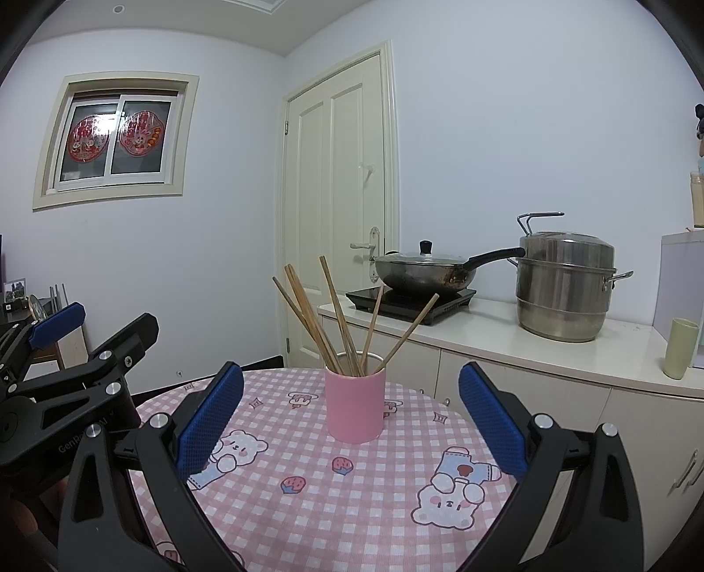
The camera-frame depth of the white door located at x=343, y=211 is one hundred thirty-five centimetres.
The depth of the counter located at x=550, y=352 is forty-two centimetres.
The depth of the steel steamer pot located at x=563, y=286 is forty-five centimetres.
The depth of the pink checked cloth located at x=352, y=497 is twenty-three centimetres.
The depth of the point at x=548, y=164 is sixty-seven centimetres.
